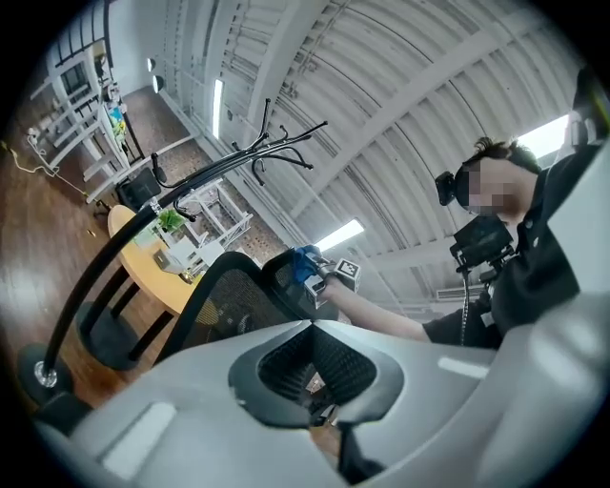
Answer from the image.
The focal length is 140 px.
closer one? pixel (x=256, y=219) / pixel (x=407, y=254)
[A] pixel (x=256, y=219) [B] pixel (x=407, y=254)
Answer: B
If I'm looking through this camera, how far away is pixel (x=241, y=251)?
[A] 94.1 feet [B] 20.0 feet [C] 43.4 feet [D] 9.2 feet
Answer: D
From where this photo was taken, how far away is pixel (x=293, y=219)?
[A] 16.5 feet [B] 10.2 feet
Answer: B
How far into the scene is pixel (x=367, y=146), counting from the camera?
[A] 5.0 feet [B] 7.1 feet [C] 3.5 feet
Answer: A
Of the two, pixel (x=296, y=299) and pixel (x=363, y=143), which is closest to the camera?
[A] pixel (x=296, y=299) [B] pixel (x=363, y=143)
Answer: A
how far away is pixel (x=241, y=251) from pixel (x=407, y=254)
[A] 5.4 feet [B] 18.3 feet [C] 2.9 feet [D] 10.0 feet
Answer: D
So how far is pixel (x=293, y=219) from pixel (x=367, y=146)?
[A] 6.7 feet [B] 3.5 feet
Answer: A
